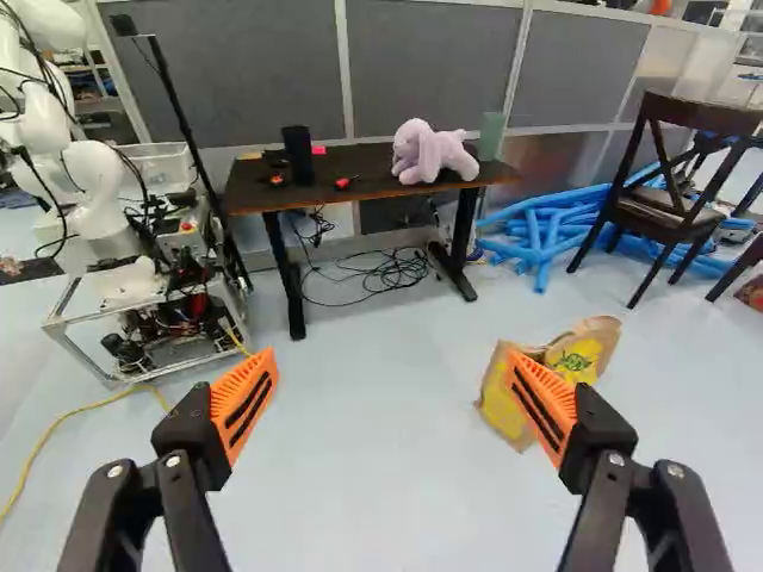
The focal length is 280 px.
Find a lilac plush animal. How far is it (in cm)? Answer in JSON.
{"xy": [435, 153], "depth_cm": 93.9}
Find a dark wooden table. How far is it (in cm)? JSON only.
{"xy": [256, 192], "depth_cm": 95.7}
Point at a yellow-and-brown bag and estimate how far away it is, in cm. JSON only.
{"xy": [588, 356], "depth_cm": 100.9}
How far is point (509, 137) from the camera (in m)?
1.64
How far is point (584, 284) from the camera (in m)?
1.63
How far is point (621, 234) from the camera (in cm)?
180.0
